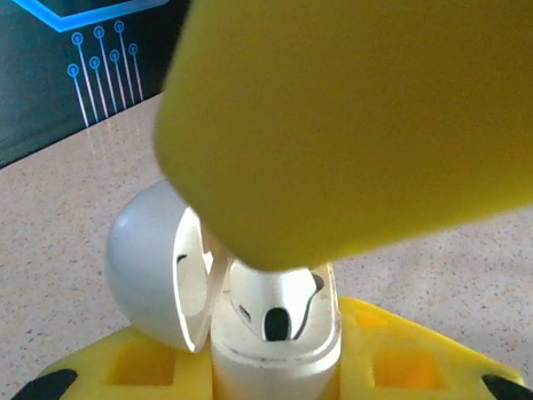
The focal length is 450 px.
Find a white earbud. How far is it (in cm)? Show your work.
Location: (277, 312)
Endpoints: (230, 298), (307, 307)
Size in pixels = √((307 − 230)² + (307 − 298)²) = 78 px
True size ≈ 1.2 cm
Distance from the camera = focal length × true size / size in pixels = 450 × 1.2 / 78 = 6.9 cm
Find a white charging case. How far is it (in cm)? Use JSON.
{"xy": [274, 361], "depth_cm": 6.0}
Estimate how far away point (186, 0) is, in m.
0.76
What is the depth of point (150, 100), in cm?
73.3
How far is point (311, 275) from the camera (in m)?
0.08
